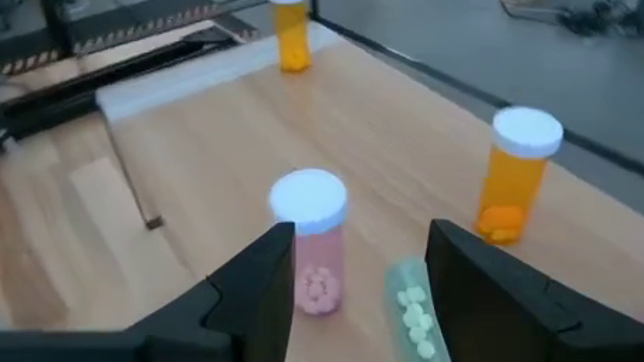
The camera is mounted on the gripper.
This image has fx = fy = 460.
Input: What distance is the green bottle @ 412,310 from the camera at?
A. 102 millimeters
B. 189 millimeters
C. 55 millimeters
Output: B
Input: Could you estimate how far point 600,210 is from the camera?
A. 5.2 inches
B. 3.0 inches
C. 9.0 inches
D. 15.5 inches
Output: C
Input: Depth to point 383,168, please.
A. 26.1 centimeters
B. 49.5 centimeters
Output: A
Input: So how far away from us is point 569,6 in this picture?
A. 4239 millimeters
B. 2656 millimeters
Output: B
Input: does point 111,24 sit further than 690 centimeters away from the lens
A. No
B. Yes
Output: A
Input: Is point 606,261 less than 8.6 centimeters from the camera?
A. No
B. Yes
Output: A
